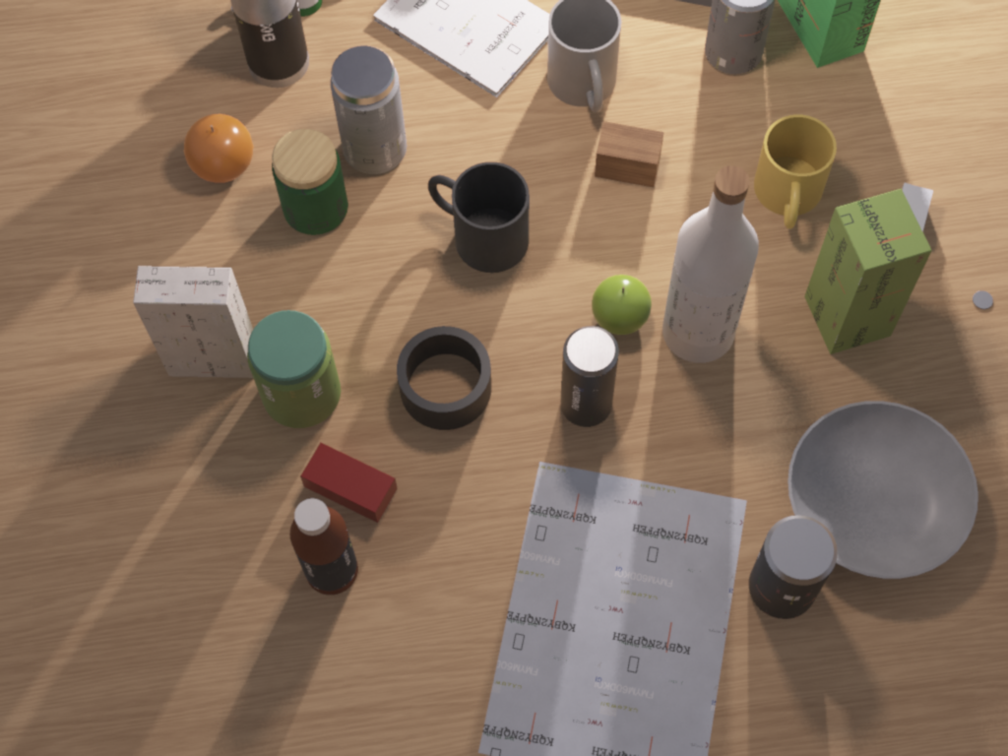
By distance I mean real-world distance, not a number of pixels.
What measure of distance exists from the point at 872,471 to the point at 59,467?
81.8 centimetres

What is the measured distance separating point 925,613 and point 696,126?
58.8 cm

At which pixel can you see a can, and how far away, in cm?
(792, 567), 145.1 cm

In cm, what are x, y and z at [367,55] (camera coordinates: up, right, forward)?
(32.9, -13.9, 164.9)

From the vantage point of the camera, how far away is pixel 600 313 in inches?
64.79

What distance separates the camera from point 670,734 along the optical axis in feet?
4.96

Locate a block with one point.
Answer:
[348,482]

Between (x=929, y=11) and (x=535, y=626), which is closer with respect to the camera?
(x=535, y=626)

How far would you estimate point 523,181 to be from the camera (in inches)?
64.94

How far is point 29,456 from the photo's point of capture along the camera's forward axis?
1.64 m

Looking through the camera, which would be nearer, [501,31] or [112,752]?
[112,752]

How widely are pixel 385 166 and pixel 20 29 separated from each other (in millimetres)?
470

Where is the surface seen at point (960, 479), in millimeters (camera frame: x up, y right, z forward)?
(-100, 448, 1585)

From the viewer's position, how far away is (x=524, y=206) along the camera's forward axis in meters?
1.64

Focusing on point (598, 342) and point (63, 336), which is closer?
point (598, 342)

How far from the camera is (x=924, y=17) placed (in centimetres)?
184.1

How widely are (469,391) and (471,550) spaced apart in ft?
0.56

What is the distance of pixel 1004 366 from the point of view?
1.66 metres

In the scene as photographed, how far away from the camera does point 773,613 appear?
1543mm
